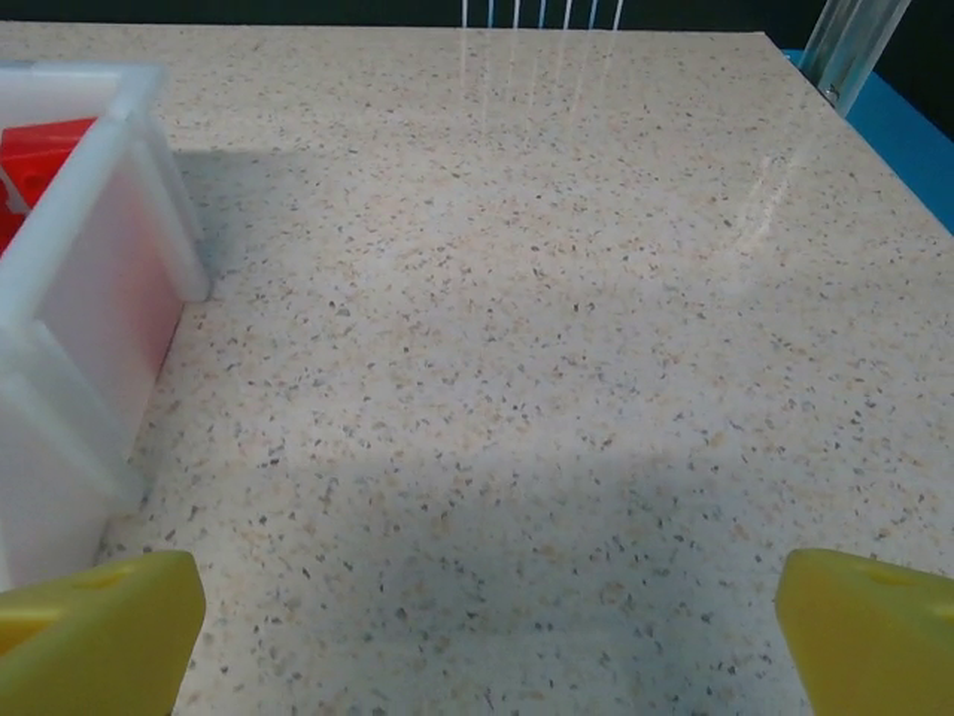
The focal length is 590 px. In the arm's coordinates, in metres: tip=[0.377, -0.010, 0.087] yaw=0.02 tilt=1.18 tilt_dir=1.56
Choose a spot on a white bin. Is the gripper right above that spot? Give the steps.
White bin: pixel (88, 284)
Spot straight below the gripper: (471, 692)
Gap right in the image ≈ -0.107 m
Gap up in the image ≈ 0.085 m
Image right, in the arm's axes = (cos(yaw), sin(yaw)) = (cos(0.02), sin(0.02)) = (1.000, 0.020)
Image up, in the arm's axes = (-sin(yaw), cos(yaw)) = (-0.020, 1.000)
Move = gap right * image right + gap up * image up = -0.107 * (1.000, 0.020) + 0.085 * (-0.020, 1.000) = (-0.109, 0.083) m
New position = tip + move = (0.377, -0.010) + (-0.109, 0.083) = (0.268, 0.073) m
Length of the move = sqrt((-0.109)^2 + 0.083^2) = 0.137 m
Lined up (within 0.02 m)? 0.137 >= 0.02, so no
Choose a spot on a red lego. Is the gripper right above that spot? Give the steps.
Red lego: pixel (45, 149)
Spot straight below the gripper: (471, 692)
Gap right in the image ≈ -0.139 m
Gap up in the image ≈ 0.137 m
Image right, in the arm's axes = (cos(yaw), sin(yaw)) = (cos(0.02), sin(0.02)) = (1.000, 0.020)
Image up, in the arm's axes = (-sin(yaw), cos(yaw)) = (-0.020, 1.000)
Move = gap right * image right + gap up * image up = -0.139 * (1.000, 0.020) + 0.137 * (-0.020, 1.000) = (-0.142, 0.134) m
New position = tip + move = (0.377, -0.010) + (-0.142, 0.134) = (0.235, 0.124) m
Length of the move = sqrt((-0.142)^2 + 0.134^2) = 0.195 m
Lined up (within 0.02 m)? 0.195 >= 0.02, so no
